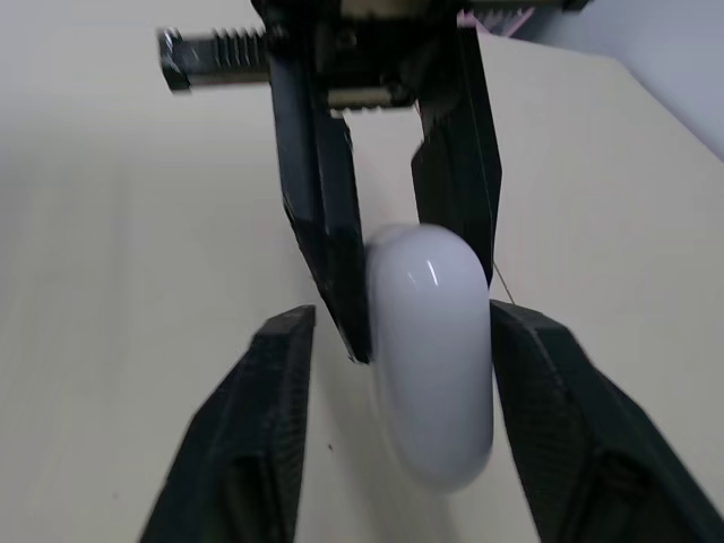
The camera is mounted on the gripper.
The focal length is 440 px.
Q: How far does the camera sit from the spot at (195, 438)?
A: 65 millimetres.
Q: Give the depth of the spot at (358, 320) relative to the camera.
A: 93 millimetres.
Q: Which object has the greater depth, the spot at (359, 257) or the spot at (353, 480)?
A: The spot at (353, 480).
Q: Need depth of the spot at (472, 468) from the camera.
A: 85 millimetres.
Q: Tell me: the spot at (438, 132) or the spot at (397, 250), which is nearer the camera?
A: The spot at (397, 250).
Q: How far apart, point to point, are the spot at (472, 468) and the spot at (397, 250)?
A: 45 millimetres.
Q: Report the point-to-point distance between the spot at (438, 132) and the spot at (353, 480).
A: 155 millimetres.
